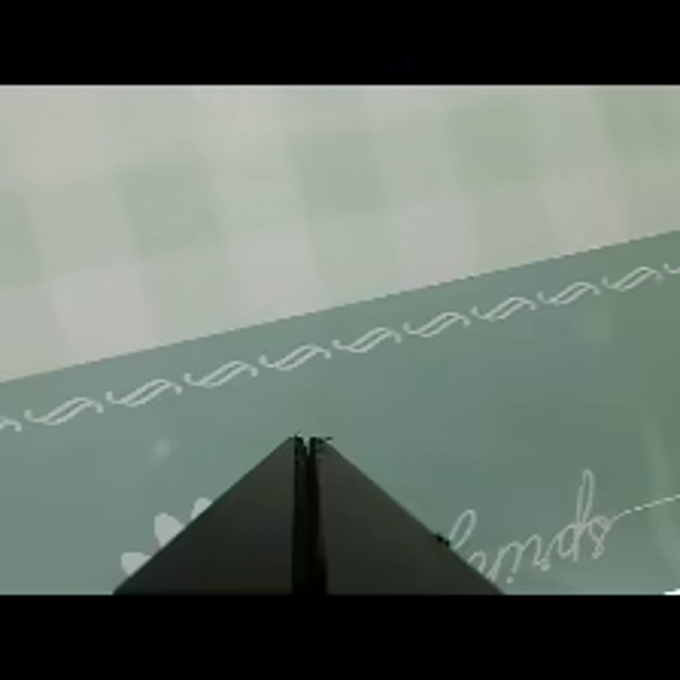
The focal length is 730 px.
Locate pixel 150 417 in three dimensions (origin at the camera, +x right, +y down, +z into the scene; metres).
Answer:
(-0.073, 0.029, 0.320)

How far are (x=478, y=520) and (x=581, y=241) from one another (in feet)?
0.473

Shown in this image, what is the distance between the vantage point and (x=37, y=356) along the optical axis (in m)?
0.311

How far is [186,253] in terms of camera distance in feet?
1.051

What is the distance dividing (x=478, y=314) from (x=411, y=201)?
0.062 meters

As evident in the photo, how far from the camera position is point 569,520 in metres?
0.356

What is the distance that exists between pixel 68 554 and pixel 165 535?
0.042 m

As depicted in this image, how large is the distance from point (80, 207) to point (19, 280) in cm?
4.0

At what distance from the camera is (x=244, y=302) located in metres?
0.325

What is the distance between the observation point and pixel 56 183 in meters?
0.309

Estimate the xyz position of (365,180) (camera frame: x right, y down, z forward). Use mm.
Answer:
(22, -78, 334)

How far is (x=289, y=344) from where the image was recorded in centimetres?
33.0

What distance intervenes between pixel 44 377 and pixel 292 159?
145 mm

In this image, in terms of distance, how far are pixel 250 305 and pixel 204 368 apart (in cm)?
3.5

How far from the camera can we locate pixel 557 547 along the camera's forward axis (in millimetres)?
356

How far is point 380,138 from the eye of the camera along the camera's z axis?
335 millimetres

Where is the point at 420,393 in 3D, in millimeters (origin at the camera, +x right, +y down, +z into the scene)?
(48, 19, 341)

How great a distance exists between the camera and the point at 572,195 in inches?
13.88
